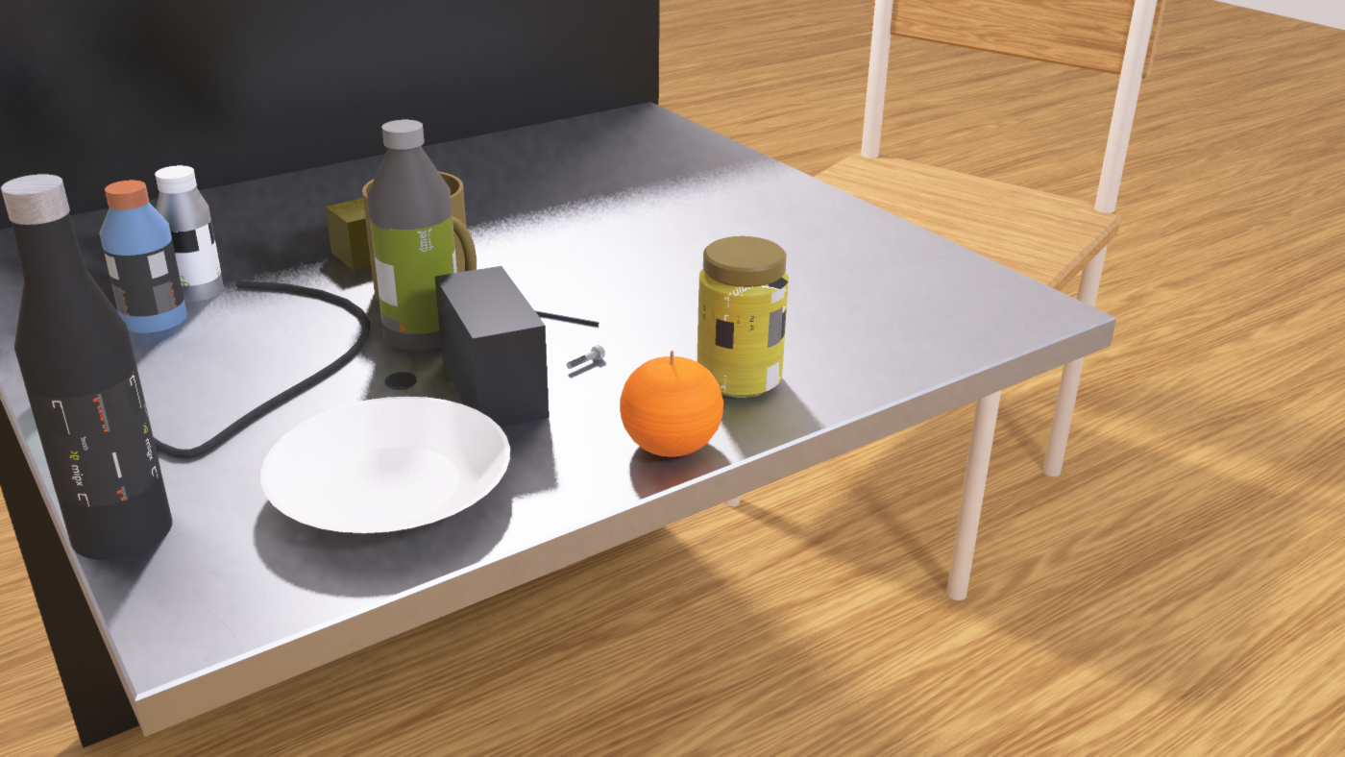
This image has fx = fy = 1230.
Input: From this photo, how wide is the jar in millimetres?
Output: 63
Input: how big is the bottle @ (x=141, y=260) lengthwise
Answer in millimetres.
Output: 123
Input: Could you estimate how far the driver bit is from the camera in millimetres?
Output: 1033
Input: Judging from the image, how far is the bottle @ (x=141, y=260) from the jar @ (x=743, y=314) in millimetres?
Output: 482
